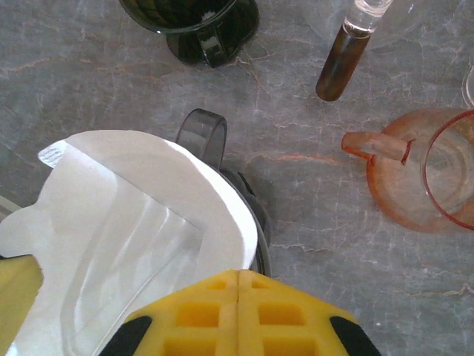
Prompt: How much farther forward along the approach axis is the filter @ (126,215) than the fingertips?
Response: ~4.9 cm

Prompt: Looking at the image, is the filter @ (126,215) situated on the gripper's left or right?
Response: left

